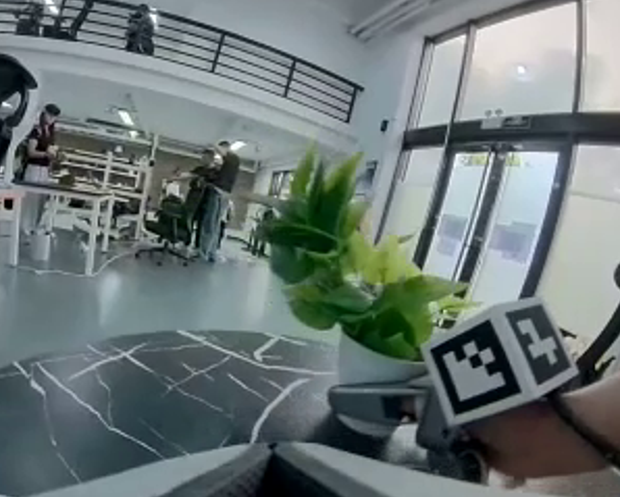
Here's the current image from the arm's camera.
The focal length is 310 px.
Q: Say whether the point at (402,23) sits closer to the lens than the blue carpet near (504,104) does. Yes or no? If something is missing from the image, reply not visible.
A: not visible
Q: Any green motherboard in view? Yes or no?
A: No
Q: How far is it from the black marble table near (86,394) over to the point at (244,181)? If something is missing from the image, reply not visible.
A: 6.26 meters
